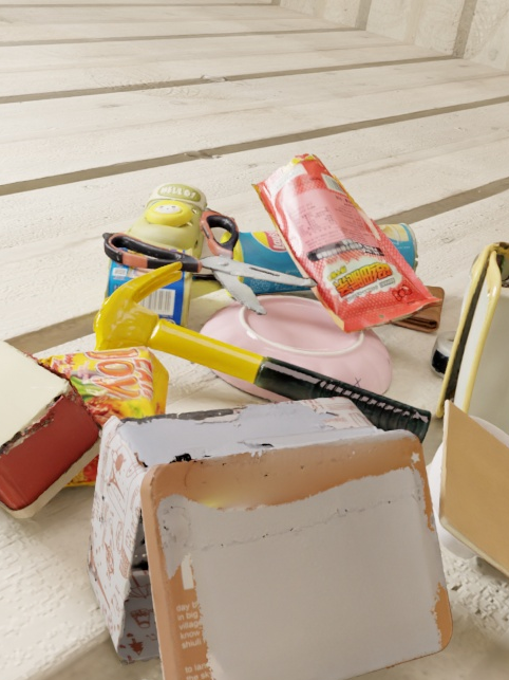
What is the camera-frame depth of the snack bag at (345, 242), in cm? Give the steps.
Opposite edges: (279, 167), (393, 321)
True size parallel to the image plane: about 19.4 cm
Apparent size = sqrt((393 - 279)^2 + (321 - 167)^2) = 192 px
Focal length: about 970 px
Depth = focal length * true size / apparent size = 970 * 19.4 / 192 = 98.0 cm
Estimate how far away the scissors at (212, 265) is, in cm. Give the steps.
Opposite edges: (104, 234), (314, 284)
True size parallel to the image plane: about 20.9 cm
Apparent size = sqrt((314 - 104)^2 + (284 - 234)^2) = 216 px
Depth = focal length * true size / apparent size = 970 * 20.9 / 216 = 93.9 cm
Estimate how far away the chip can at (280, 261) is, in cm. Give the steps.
Opposite edges: (233, 258), (417, 249)
True size parallel to the image plane: about 20.3 cm
Apparent size = sqrt((417 - 233)^2 + (258 - 249)^2) = 184 px
Depth = focal length * true size / apparent size = 970 * 20.3 / 184 = 107.0 cm
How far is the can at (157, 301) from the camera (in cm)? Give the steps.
Opposite edges: (106, 286), (189, 299)
True size parallel to the image plane: about 8.4 cm
Apparent size = sqrt((189 - 106)^2 + (299 - 286)^2) = 84 px
Depth = focal length * true size / apparent size = 970 * 8.4 / 84 = 97.0 cm
